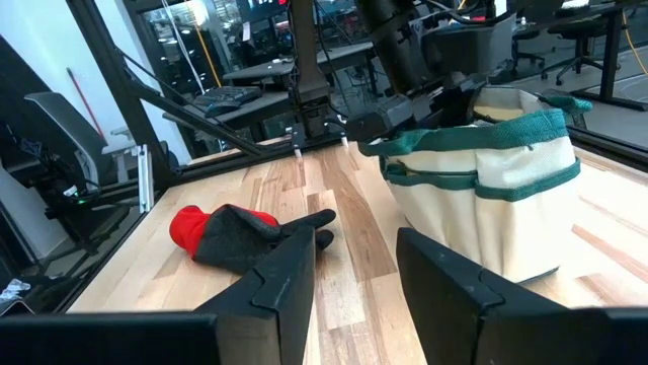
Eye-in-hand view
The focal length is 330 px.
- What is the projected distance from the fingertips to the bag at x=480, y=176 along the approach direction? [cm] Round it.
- 12 centimeters
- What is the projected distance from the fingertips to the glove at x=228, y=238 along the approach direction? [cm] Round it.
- 27 centimeters
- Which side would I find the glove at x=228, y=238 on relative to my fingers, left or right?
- left
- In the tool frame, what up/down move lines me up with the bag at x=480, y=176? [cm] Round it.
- 2 centimeters down
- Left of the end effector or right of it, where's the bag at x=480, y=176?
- right
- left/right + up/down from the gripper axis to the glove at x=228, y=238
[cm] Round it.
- 14 centimeters to the left, then 16 centimeters down
